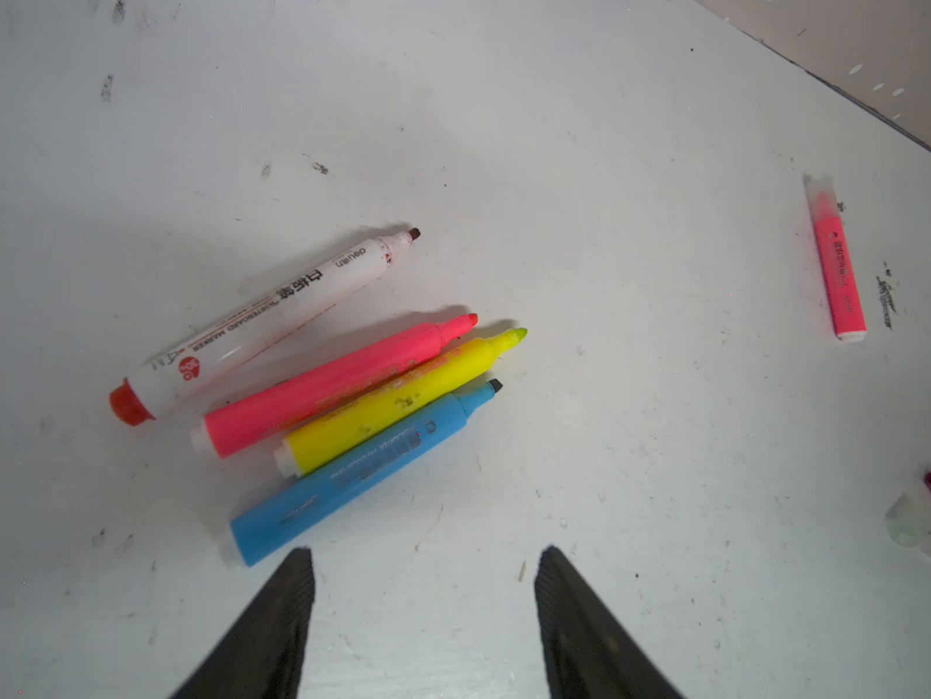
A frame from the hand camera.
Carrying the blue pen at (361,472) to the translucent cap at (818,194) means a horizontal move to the right in the frame.
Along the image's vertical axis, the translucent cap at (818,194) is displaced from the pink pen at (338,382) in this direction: up.
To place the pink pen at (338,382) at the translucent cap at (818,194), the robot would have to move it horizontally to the right in the image.
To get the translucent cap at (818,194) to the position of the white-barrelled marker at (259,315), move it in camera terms 398 millimeters left, 108 millimeters down and 194 millimeters back.
